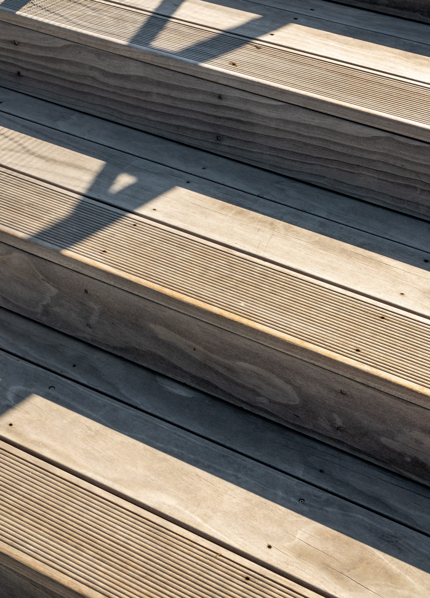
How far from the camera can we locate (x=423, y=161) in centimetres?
139

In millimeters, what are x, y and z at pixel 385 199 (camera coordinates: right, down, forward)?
(436, -256, 1474)

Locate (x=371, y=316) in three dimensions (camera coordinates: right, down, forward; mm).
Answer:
(328, 37, 1209)

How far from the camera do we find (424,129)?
1359 mm

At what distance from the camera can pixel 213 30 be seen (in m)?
1.66

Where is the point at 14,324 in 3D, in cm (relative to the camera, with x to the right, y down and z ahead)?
(-50, 6, 145)

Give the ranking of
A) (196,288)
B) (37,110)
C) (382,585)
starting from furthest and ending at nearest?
(37,110) > (196,288) > (382,585)

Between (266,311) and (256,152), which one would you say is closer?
(266,311)

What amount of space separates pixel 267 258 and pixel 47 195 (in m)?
0.57

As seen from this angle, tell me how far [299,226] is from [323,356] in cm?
40

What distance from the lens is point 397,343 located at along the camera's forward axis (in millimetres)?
1153

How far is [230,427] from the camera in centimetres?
126

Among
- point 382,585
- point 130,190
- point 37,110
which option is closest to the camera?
point 382,585

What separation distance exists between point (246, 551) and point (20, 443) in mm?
510

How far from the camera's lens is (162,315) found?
4.13ft

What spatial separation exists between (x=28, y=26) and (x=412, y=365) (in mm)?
1419

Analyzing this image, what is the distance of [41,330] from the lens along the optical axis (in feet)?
4.71

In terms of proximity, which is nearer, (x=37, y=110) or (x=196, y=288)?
(x=196, y=288)

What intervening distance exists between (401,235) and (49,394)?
0.91 meters

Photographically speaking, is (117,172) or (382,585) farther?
(117,172)

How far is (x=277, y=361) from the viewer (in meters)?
1.19

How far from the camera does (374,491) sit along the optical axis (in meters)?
1.16

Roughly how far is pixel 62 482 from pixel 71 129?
1000mm
